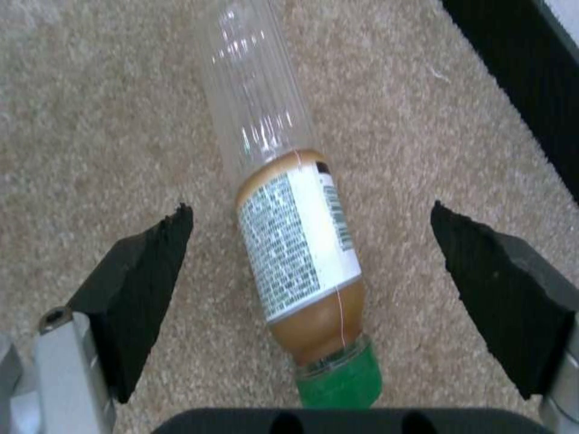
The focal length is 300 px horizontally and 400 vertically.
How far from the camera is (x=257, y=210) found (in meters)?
0.14

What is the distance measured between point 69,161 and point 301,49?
161 mm

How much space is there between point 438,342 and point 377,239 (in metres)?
0.06

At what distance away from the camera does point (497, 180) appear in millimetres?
232

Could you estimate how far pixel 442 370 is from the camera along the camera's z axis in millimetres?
178

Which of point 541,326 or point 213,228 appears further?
point 213,228

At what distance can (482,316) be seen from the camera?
0.313 ft

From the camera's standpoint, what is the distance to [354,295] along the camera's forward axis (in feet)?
0.44

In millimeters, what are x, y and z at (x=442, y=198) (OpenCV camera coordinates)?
(114, -10, 218)

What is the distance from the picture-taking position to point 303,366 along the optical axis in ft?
0.44

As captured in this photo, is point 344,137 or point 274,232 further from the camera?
point 344,137

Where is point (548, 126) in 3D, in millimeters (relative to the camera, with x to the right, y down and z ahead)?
(209, -54, 235)

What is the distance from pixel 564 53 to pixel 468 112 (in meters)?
0.06

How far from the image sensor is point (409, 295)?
0.627 feet

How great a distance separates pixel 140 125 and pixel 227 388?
0.12m

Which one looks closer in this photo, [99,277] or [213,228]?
[99,277]

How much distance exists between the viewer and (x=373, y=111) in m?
0.22
